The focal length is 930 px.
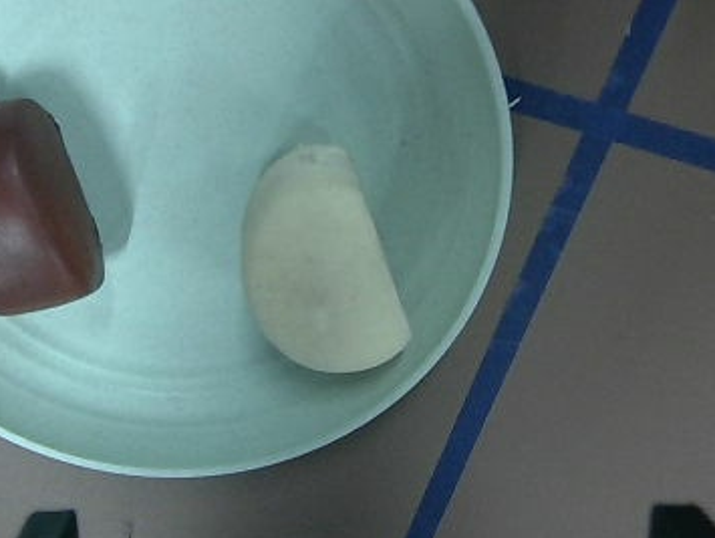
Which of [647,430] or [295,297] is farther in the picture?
[647,430]

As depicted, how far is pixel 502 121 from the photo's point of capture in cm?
25.8

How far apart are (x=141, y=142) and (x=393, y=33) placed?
0.270ft

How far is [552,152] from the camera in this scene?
29.2 centimetres

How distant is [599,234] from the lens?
1.005 feet

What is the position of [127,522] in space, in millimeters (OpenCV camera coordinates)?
(-84, 92, 344)

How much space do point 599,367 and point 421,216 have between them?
0.088 metres

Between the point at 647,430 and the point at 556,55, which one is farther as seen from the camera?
the point at 647,430

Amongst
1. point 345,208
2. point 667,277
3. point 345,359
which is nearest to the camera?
point 345,208

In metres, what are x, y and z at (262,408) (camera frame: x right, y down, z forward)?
(-0.031, 0.046, 0.312)

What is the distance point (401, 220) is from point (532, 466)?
0.111m

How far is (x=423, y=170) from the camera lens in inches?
11.24

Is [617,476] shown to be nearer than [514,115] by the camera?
No

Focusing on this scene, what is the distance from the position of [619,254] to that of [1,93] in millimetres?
201

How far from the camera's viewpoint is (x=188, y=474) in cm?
30.3

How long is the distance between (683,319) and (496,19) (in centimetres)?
12.3

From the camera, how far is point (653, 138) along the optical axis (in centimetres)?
29.3

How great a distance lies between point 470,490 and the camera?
348 millimetres

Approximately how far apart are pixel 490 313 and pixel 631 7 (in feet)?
0.351

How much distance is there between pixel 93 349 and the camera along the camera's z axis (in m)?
0.306

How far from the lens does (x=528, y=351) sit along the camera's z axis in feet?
1.063

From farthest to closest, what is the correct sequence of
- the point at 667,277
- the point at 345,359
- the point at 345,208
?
the point at 667,277 → the point at 345,359 → the point at 345,208

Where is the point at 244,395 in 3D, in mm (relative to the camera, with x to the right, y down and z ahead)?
(-38, 42, 313)
